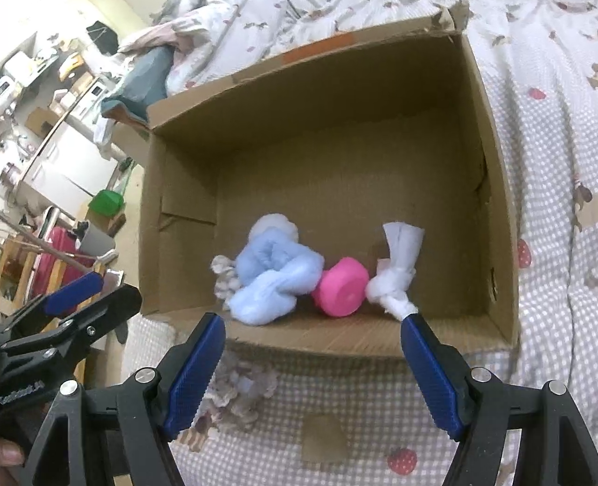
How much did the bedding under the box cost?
I can't tell what the bedding cost from a photo.
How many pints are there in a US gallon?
There are 8 pints in a US gallon.
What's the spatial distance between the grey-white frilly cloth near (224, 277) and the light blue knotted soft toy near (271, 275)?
3.5 inches.
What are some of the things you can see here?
Cardboard box, soft blue item, pink object, white knotted cloth, patterned bedding, gripper
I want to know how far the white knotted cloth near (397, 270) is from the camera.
8.0 inches.
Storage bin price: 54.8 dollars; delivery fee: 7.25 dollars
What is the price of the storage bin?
The storage bin's price is 54.8 dollars.
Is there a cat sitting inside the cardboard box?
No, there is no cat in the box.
